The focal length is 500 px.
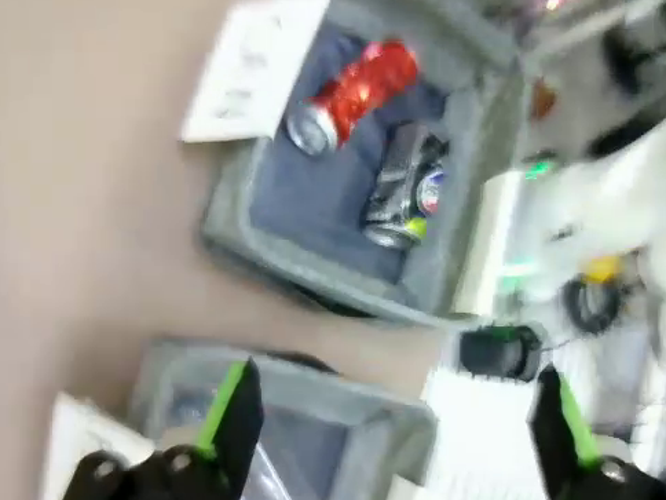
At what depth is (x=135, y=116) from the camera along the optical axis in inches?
14.77

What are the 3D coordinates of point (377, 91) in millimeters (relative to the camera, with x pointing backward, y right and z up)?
(-419, 38, 138)

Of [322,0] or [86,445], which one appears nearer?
[86,445]

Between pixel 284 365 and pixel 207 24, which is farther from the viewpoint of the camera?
pixel 207 24

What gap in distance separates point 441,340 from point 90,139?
1.231ft

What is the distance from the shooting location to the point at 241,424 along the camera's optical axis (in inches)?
4.71

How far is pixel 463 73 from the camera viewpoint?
0.483 m

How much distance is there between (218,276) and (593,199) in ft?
1.311

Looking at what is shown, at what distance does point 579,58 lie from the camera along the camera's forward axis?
1.657 metres

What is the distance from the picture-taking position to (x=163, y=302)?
1.235 feet

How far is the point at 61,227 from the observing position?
34.5 centimetres

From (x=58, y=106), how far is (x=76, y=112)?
1.6 centimetres

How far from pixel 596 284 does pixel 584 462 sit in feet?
2.552

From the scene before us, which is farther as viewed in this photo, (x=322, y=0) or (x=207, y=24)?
(x=207, y=24)

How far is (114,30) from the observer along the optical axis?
370mm

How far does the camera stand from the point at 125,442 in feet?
0.890

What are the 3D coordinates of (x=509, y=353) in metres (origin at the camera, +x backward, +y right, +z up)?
(-0.617, 0.231, -0.135)
